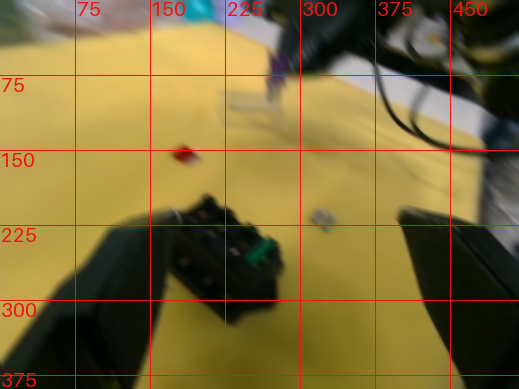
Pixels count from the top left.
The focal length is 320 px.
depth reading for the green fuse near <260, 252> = 17.2 cm
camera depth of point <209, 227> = 18.4 cm
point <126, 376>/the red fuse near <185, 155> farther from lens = the red fuse near <185, 155>
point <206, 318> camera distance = 17.3 cm
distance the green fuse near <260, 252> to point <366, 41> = 13.4 cm
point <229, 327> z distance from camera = 17.1 cm
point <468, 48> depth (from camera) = 29.1 cm
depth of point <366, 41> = 18.0 cm
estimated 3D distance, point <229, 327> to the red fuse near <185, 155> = 15.6 cm
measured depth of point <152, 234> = 8.0 cm
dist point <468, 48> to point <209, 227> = 29.1 cm
